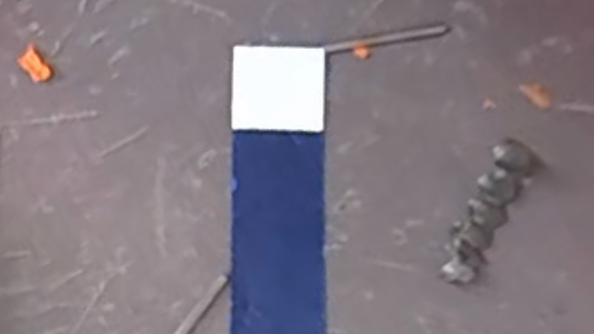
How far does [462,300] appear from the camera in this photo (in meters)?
0.22

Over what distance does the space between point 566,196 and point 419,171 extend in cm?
3.3

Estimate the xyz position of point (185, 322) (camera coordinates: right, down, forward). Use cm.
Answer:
(-2.4, 3.4, 21.6)

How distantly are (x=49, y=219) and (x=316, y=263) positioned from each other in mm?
60

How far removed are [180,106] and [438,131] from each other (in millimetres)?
59

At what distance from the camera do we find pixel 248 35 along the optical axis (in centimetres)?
23.5

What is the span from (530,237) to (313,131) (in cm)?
5.3

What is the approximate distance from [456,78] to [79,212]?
9.1cm

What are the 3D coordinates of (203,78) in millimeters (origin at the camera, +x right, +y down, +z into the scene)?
(-22, -20, 231)

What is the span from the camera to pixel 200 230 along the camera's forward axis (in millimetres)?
222

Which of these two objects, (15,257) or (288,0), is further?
(288,0)

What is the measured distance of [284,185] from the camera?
8.93 inches

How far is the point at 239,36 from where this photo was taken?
0.23 metres

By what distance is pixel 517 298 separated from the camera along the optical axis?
22.6cm

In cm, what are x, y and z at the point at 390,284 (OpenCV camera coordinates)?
(2.0, 2.6, 22.4)

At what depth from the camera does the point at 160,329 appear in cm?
21.5

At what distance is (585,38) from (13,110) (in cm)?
13.3

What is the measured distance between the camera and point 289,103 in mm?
231

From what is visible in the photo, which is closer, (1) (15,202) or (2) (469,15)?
(1) (15,202)

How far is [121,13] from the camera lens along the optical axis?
23.3 centimetres
